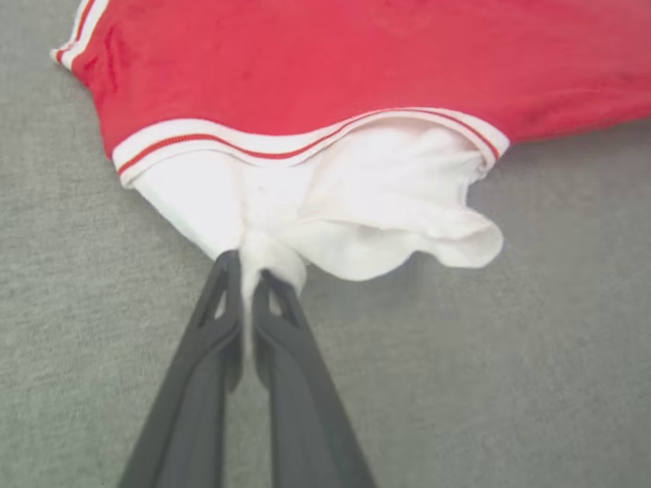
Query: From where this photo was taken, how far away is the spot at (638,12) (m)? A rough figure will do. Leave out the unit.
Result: 0.33
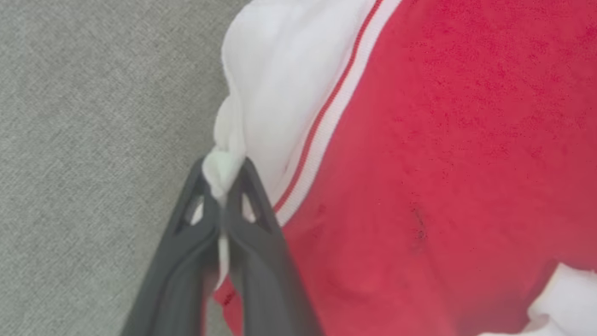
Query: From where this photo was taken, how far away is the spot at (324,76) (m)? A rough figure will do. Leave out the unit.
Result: 0.19
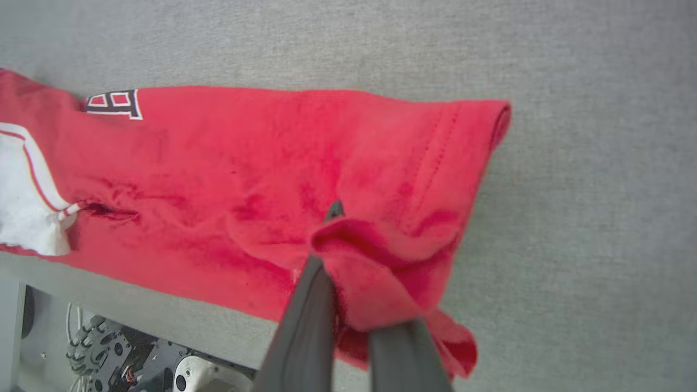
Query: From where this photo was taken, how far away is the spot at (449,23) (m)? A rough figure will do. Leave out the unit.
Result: 0.14
